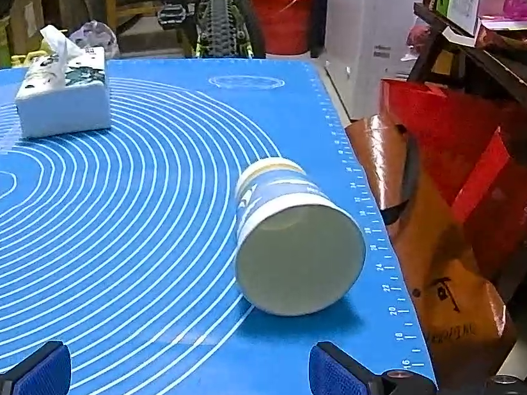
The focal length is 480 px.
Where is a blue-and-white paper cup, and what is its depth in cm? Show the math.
Location: (299, 245)
Endpoints: (237, 237), (363, 236)
Apparent size = sqrt((363 - 237)^2 + (237 - 236)^2) = 126 px
Physical size ≈ 6.4 cm
Distance = focal length * physical size / apparent size = 480 * 6.4 / 126 = 24.4 cm
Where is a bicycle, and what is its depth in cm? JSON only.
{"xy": [221, 25], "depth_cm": 76.1}
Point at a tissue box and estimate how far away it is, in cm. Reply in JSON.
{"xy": [50, 107], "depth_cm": 42.3}
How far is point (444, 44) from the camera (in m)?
0.973
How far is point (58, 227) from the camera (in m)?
0.326
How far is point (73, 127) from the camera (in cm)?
44.0
